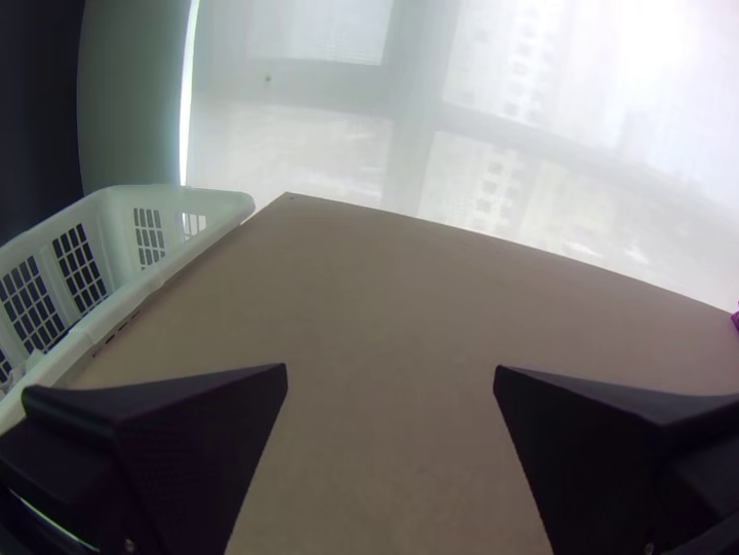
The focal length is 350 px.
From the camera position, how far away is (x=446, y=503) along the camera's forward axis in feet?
0.600

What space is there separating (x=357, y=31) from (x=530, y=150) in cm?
41.4

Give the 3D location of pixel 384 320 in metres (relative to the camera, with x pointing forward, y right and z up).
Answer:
(0.334, 0.014, -0.040)

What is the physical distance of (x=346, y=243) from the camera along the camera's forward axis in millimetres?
458

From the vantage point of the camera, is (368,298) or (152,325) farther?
(368,298)

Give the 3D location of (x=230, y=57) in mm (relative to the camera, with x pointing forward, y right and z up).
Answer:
(640, -319, 494)

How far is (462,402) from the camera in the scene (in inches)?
10.10

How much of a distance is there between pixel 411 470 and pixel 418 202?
1.960 feet

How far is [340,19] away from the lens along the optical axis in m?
0.564

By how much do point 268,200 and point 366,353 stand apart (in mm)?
610

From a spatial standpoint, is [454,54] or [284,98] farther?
[284,98]

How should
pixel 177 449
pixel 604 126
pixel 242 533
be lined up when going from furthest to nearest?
1. pixel 604 126
2. pixel 242 533
3. pixel 177 449

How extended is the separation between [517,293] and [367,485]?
0.307 m

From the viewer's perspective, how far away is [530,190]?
65.4 cm

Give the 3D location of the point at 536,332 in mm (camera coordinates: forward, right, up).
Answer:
(345, 177, -58)

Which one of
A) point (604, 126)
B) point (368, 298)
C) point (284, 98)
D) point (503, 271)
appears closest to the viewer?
point (368, 298)

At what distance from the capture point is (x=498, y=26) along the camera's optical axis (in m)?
0.508

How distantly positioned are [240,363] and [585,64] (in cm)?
73.8

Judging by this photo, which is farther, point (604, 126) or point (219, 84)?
point (219, 84)

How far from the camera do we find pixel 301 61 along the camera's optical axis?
2.039ft

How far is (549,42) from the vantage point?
19.55 inches

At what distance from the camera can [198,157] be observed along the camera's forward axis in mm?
784

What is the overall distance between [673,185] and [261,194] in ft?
3.127
